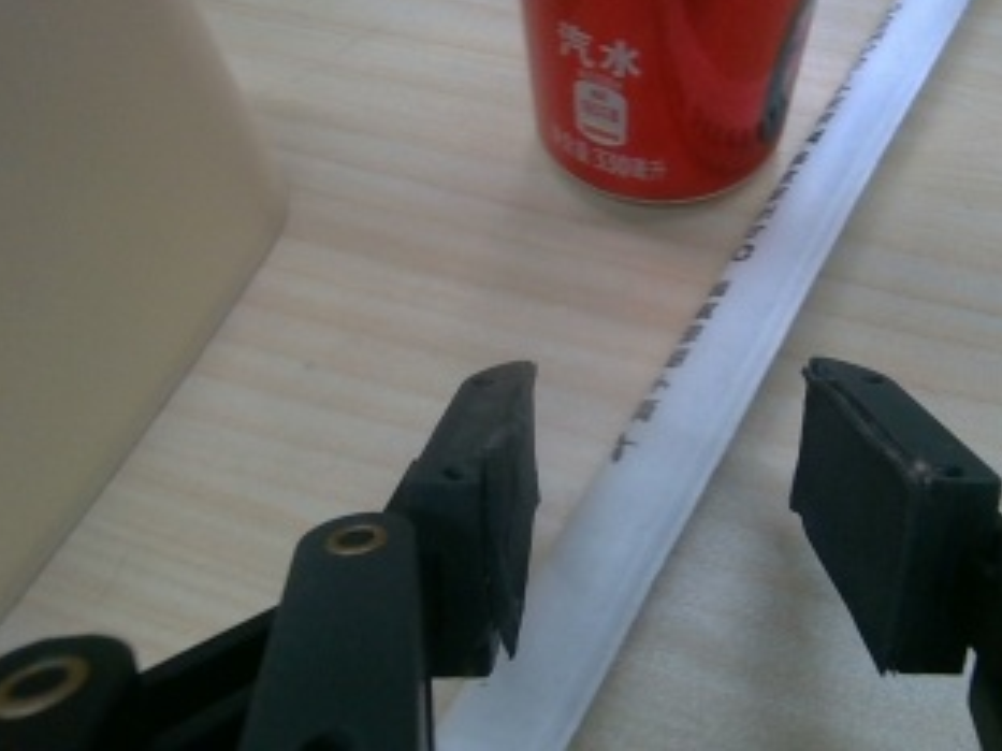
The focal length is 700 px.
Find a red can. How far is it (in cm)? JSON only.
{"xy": [665, 53], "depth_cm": 12.0}
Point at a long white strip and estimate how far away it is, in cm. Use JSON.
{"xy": [517, 710], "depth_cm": 8.7}
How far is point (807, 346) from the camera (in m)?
0.136
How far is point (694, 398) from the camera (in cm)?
12.7
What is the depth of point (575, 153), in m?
0.143
